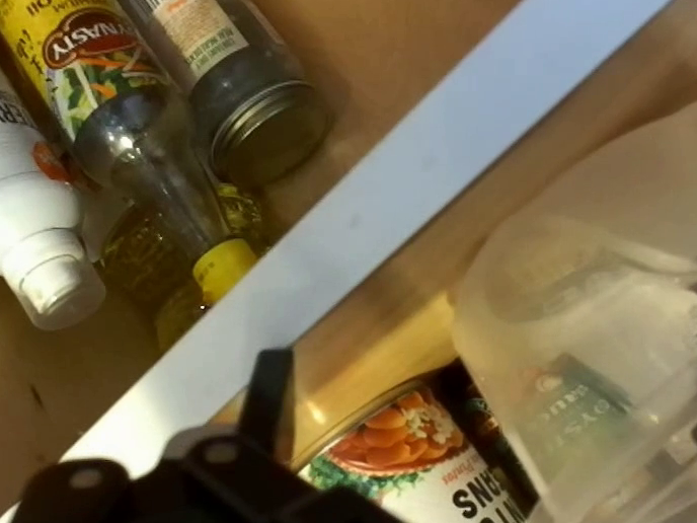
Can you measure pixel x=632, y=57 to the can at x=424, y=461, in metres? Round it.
About 0.18 m.
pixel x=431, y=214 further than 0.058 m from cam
Yes.
